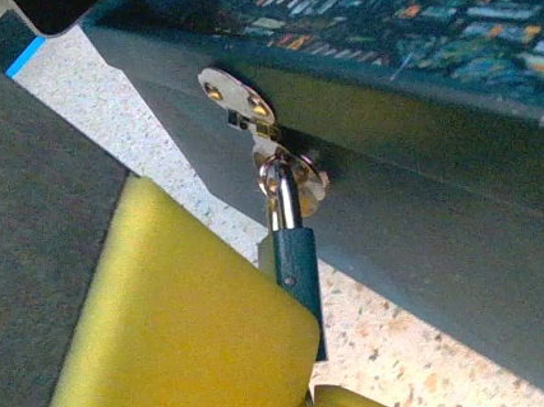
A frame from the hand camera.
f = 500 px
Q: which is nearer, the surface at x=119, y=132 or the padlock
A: the padlock
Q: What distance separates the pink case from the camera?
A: not found
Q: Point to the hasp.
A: x=233, y=95
